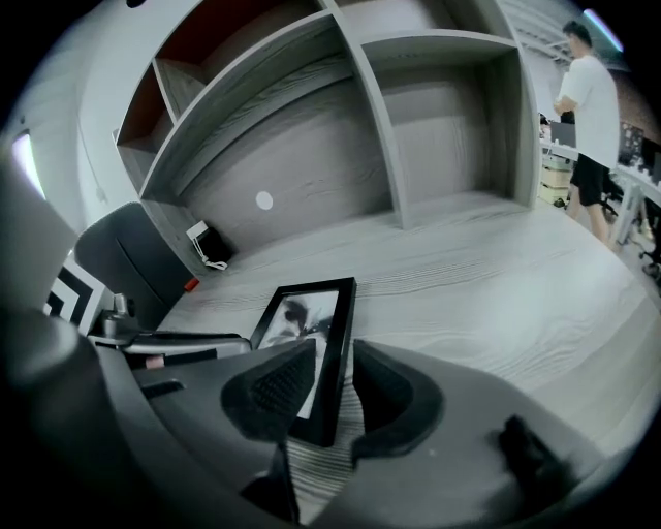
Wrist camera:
<question>Could you tell me how far apart the point at (448, 210) and the point at (403, 266) really are? Roughly is fine.</question>
<answer>Looks like 17 centimeters.</answer>
<question>How much further from the lens than the point at (447, 199) is the point at (239, 271)? Roughly is fine.</question>
<answer>10 centimeters behind.</answer>
<question>Checking: how far is the point at (448, 210) from my camera right now? Roughly is fine.</question>
<answer>It's 24 centimeters away.</answer>
<question>the point at (308, 291) or the point at (344, 177) nearer to camera</question>
<answer>The point at (308, 291), I think.</answer>
<question>need distance the point at (209, 356) to the point at (344, 177)
Roughly is fine.</question>
<answer>They're about 36 centimeters apart.</answer>
<question>What's the additional depth of the point at (403, 266) compared with the point at (209, 356)? Roughly is fine.</question>
<answer>Depth difference is 9 centimeters.</answer>
